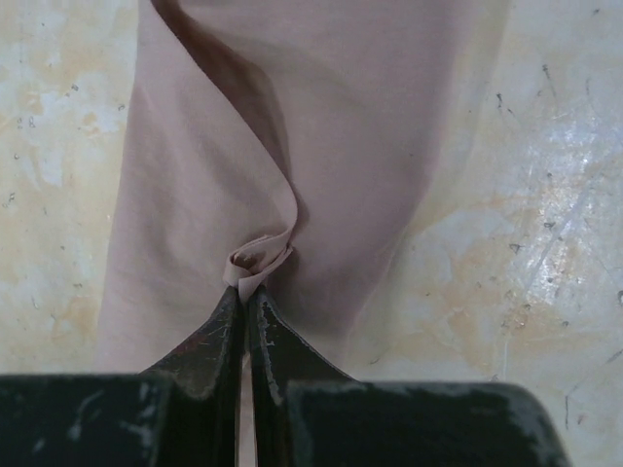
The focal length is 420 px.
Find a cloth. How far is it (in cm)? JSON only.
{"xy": [292, 88], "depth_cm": 13.0}
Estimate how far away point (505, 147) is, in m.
0.112
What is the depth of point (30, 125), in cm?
17.2
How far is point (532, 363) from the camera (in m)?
0.126
